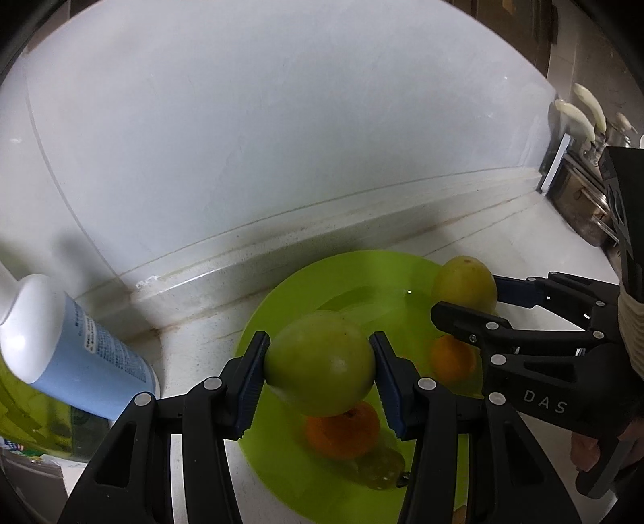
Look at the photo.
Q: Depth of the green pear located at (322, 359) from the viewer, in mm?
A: 87 millimeters
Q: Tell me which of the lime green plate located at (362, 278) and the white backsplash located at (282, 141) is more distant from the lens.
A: the lime green plate
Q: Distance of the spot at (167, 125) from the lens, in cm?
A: 9.7 centimeters
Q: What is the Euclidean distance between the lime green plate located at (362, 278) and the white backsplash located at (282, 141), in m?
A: 0.124 meters
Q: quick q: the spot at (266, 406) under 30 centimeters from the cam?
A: yes
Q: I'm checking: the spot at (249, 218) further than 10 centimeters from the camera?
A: yes
